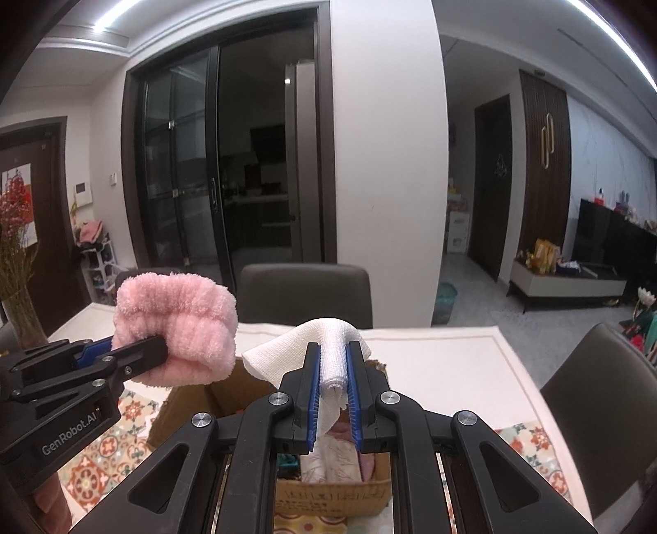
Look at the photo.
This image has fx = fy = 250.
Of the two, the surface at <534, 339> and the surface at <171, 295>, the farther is the surface at <534, 339>.
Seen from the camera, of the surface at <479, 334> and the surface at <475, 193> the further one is the surface at <475, 193>.
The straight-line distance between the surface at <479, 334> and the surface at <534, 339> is 1.57 m.
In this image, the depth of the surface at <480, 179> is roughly 2.71 m.
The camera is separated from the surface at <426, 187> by 1.18 m.
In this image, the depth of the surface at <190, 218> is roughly 1.50 m.
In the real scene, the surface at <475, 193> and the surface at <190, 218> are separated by 3.30 m, point to point.
